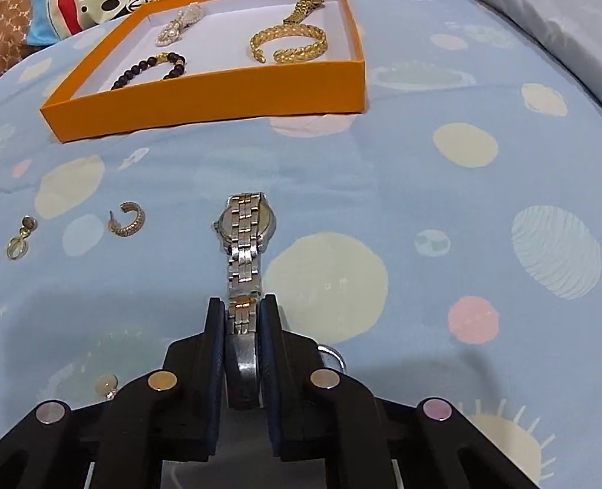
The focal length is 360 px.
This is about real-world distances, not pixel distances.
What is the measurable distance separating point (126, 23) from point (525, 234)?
363 millimetres

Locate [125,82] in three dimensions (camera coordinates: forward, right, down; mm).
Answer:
(242, -135, -127)

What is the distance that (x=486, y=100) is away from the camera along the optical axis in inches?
7.43

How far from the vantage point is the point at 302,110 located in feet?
0.625

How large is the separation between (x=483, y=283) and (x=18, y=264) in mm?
222

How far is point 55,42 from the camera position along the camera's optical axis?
1.307 feet

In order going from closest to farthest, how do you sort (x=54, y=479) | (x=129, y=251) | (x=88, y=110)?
(x=54, y=479) < (x=129, y=251) < (x=88, y=110)

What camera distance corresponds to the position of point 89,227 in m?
0.162

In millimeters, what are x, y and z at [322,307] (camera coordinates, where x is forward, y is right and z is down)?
(128, 8, 22)

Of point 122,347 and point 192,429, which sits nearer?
point 192,429

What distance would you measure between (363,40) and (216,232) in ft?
0.639

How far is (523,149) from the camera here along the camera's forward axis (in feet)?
0.534

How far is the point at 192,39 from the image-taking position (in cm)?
28.2

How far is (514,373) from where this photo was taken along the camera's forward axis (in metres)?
0.105

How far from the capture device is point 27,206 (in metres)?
0.179

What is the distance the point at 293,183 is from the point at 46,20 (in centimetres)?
52.4

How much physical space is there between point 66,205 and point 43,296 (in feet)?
0.192

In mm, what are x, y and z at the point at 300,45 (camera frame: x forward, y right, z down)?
(248, 4, -150)

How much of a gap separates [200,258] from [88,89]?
195mm

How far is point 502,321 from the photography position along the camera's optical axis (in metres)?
0.117

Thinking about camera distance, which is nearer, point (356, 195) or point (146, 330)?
point (146, 330)

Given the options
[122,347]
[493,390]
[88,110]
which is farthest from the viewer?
[88,110]

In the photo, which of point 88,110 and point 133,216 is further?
point 88,110
